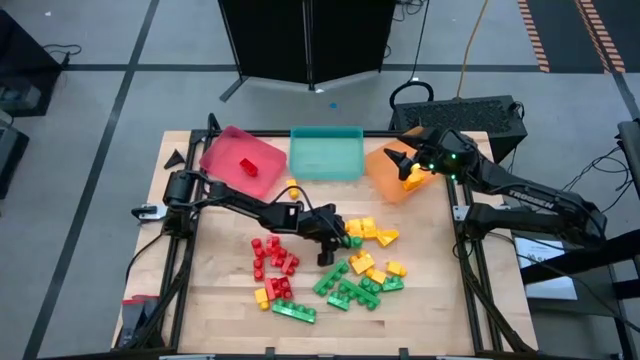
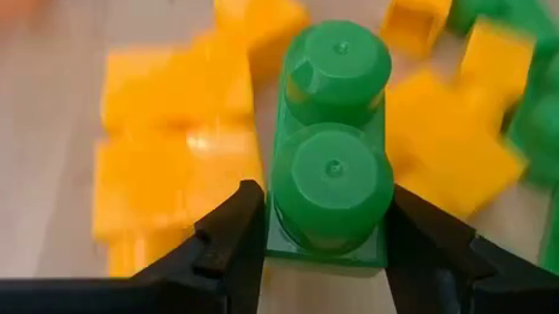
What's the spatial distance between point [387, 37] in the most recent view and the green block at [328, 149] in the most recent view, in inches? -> 6.6
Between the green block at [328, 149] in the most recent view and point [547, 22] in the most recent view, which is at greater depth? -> point [547, 22] in the most recent view
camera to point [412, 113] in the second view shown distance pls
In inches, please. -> 6.6
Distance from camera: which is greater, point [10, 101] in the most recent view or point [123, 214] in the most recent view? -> point [10, 101] in the most recent view
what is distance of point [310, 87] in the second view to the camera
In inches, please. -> 3.5
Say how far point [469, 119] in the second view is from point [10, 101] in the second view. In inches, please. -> 8.7
